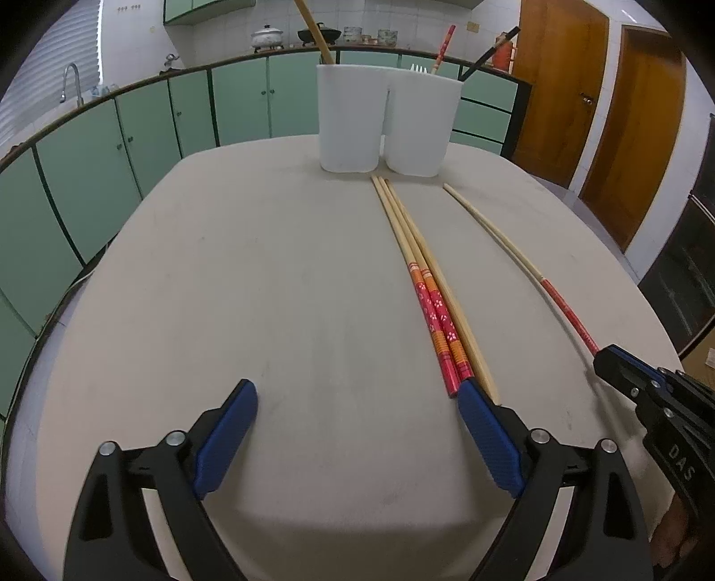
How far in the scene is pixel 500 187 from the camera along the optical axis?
0.294m

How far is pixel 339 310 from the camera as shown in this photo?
15.3cm

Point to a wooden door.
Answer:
(557, 89)

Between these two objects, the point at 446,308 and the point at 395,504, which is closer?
the point at 395,504

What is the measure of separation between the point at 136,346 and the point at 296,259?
12.2 centimetres

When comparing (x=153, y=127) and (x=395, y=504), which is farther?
(x=153, y=127)

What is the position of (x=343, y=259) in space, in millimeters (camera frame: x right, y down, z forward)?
(-9, -29, 180)

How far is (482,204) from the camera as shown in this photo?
25.4 cm

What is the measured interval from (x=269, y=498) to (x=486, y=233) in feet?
0.798

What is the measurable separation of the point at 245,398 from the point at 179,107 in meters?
1.911

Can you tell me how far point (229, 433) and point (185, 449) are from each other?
2.2 centimetres

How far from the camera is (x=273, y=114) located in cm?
146.6

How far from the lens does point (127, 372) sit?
114 mm

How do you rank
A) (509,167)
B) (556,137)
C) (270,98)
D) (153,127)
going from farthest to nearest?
(556,137) → (270,98) → (153,127) → (509,167)

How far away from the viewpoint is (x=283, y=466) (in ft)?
0.319

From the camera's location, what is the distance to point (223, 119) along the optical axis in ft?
4.856

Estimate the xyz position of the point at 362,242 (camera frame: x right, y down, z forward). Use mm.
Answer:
(4, -44, 194)

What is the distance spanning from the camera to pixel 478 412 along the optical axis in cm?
9.2
